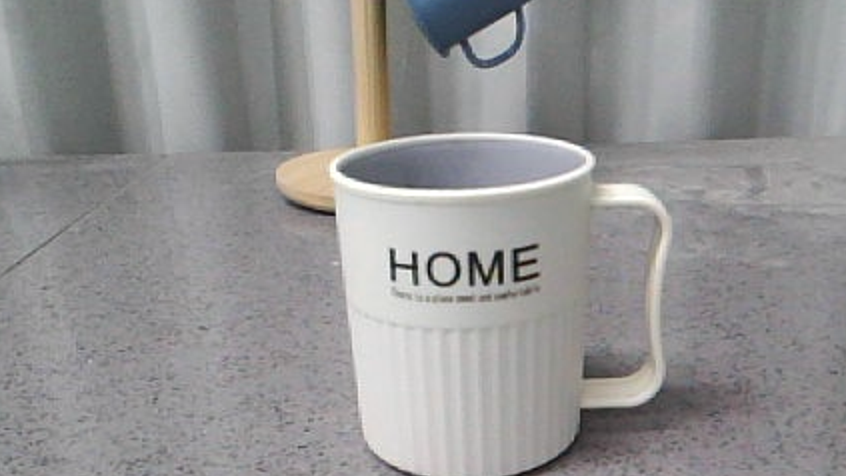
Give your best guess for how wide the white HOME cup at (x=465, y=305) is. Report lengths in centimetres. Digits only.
10.3

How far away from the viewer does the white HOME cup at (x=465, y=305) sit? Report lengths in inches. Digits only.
11.3

